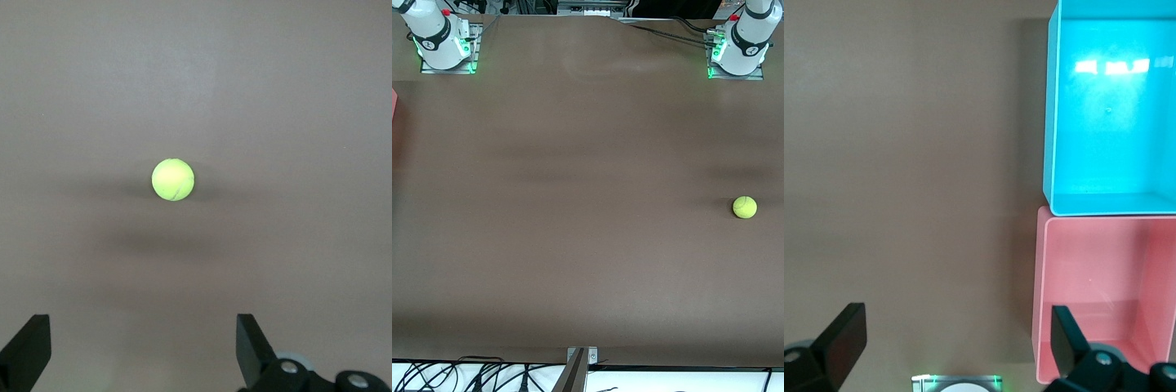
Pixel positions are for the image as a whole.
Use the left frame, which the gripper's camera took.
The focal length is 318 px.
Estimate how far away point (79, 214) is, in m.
0.542
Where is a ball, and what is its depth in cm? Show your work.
Pixel: (171, 179)
Edge pixels: (151, 180), (194, 180)
Apparent size = 194 - 151 = 43 px
Actual size ≈ 6.6 cm
Distance from the camera = focal length × actual size / apparent size = 318 × 6.6 / 43 = 48.8 cm
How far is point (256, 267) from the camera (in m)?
0.559
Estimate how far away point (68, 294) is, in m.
0.578
